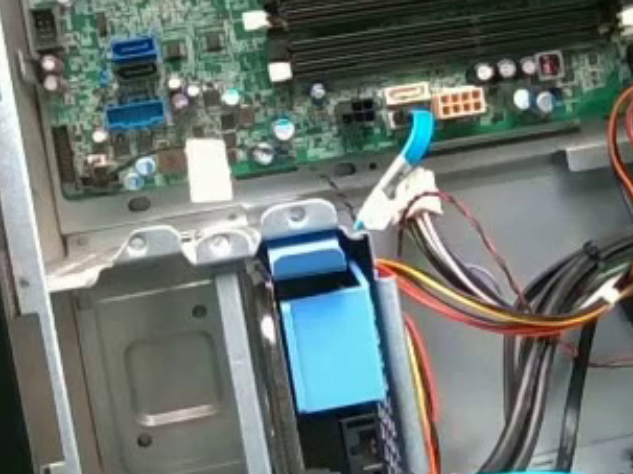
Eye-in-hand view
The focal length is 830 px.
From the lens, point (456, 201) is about 353 millimetres away.
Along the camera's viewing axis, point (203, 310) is 345 millimetres out.
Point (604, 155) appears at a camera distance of 351 millimetres.
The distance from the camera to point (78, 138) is 321 millimetres.
